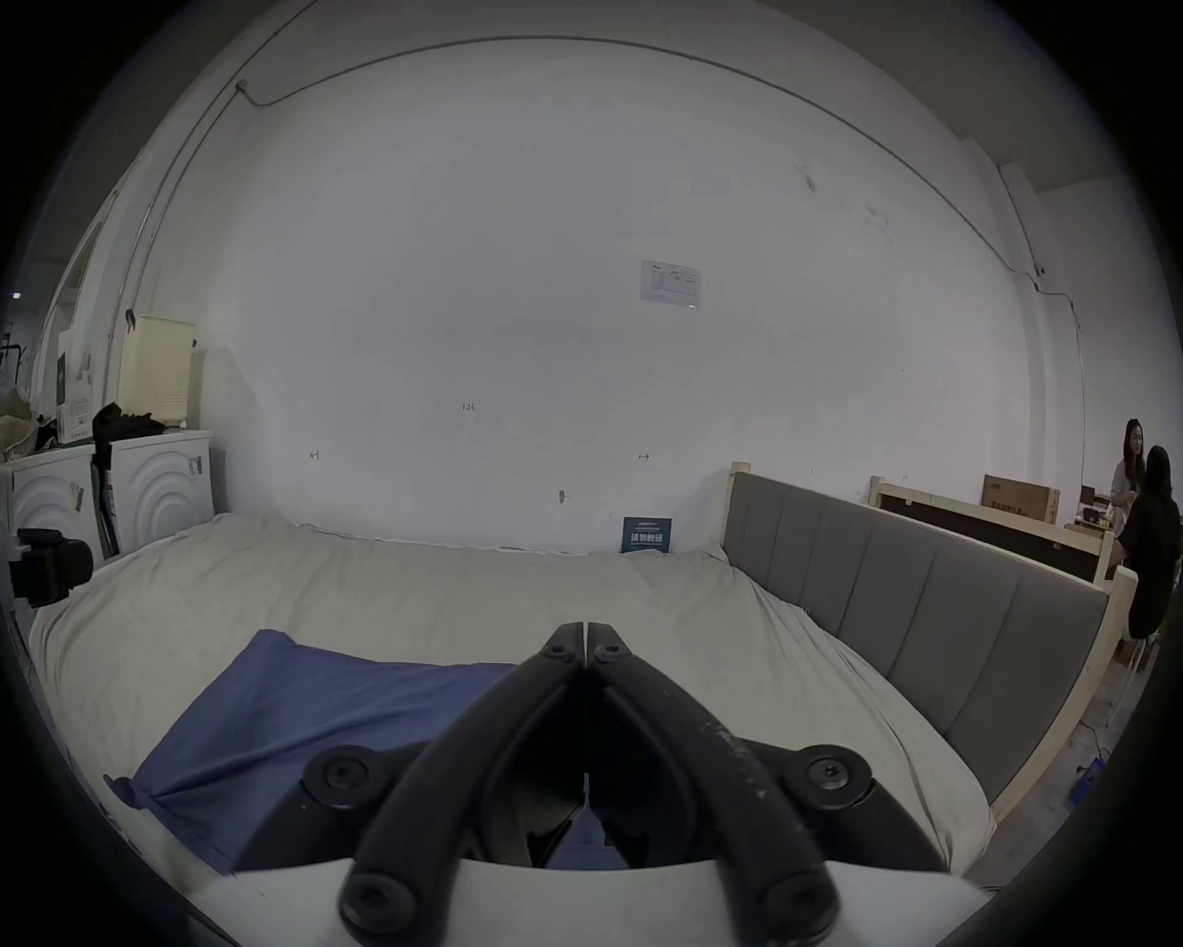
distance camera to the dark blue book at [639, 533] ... 123.9 cm.
